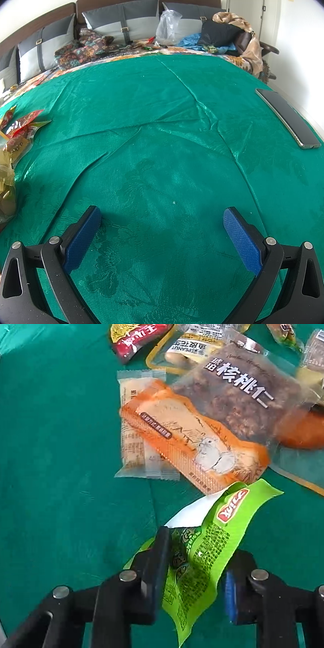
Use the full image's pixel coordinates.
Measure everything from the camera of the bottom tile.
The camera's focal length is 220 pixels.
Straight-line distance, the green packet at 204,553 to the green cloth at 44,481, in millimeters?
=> Close to 141 millimeters.
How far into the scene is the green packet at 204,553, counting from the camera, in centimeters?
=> About 9.4 centimeters.
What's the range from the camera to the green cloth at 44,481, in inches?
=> It's roughly 6.6 inches from the lens.
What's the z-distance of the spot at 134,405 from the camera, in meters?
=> 0.162 meters.
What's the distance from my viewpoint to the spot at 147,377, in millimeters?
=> Roughly 179 millimeters from the viewpoint.
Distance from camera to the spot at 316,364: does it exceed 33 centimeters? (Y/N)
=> N.
